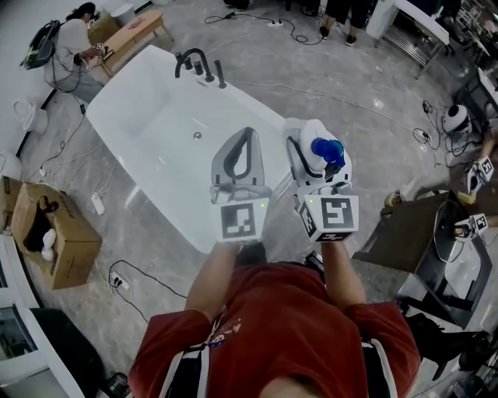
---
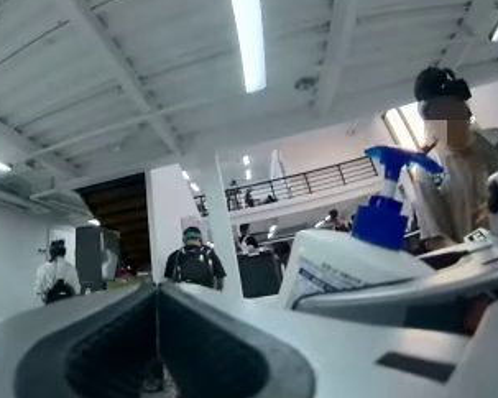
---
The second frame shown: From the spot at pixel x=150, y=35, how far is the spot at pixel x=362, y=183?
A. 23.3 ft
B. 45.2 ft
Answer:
A
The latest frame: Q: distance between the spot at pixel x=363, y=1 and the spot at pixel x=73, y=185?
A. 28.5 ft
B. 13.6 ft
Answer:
B
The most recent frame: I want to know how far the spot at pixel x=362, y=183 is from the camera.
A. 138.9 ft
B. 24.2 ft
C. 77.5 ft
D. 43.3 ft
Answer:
B
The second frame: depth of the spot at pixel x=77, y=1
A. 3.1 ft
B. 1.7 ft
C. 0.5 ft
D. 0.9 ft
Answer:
A
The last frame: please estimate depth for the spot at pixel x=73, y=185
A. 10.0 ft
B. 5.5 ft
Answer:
A
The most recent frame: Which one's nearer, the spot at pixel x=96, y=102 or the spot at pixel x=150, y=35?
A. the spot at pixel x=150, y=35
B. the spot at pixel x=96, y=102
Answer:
A
